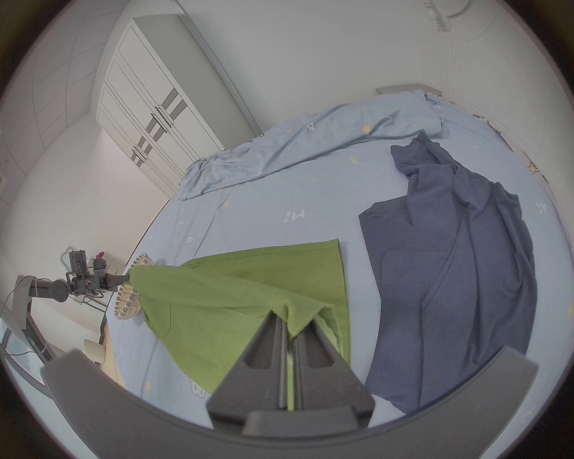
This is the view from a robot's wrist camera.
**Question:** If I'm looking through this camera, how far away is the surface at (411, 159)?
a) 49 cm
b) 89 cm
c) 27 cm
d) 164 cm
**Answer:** c)

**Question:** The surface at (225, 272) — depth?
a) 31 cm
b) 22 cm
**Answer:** a)

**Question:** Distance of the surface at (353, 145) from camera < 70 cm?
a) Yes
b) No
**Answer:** a)

